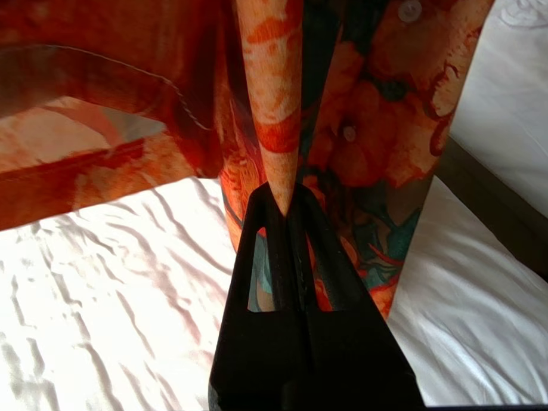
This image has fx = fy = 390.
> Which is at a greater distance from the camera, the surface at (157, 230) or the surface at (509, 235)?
The surface at (509, 235) is more distant.
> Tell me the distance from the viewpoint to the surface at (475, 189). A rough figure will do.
I'd estimate 1.22 m.
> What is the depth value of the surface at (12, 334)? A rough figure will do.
0.47 m.
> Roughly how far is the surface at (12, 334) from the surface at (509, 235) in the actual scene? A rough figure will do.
Approximately 1.25 m.
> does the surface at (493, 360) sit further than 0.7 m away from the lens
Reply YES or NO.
NO
